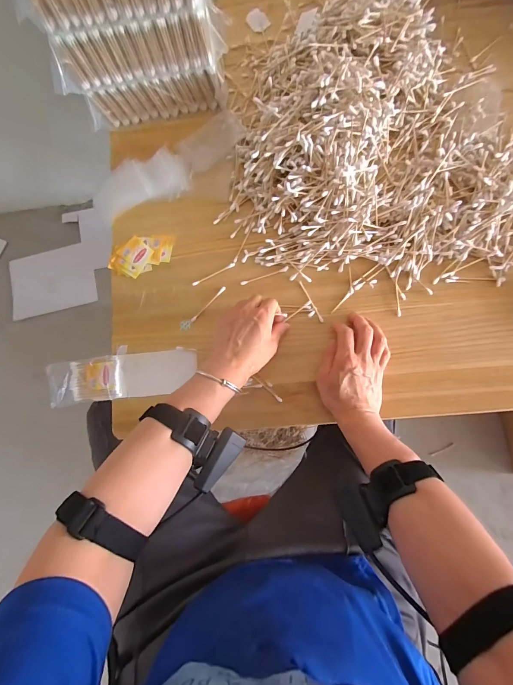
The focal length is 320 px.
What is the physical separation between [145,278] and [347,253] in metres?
0.308

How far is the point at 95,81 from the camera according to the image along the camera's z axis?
452 millimetres

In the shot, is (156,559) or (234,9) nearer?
(156,559)

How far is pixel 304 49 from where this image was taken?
47.6 cm

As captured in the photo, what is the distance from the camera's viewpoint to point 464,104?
1.553 ft

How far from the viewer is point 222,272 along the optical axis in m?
0.483

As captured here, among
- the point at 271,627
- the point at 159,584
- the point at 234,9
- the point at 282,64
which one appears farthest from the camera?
the point at 234,9

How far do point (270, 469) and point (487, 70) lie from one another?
0.919m

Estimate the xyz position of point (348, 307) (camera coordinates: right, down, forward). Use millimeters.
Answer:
(132, -50, 459)

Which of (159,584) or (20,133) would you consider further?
(20,133)

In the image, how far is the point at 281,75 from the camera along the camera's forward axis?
49.3 cm

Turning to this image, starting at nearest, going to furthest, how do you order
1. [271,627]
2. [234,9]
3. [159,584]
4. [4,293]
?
[271,627], [159,584], [234,9], [4,293]

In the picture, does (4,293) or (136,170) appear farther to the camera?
(4,293)

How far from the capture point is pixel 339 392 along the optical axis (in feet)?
1.312

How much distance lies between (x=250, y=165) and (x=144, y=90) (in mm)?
205

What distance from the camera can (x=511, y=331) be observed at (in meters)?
0.436

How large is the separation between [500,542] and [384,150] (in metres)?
1.027

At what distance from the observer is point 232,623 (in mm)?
308

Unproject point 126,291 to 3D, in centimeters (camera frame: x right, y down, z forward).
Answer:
(-20.2, -8.0, 49.0)

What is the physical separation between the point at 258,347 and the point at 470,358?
29.5cm

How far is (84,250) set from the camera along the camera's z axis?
1102 mm

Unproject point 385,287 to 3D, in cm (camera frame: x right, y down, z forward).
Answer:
(18.6, -8.0, 46.0)

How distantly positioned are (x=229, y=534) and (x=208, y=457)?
189 millimetres
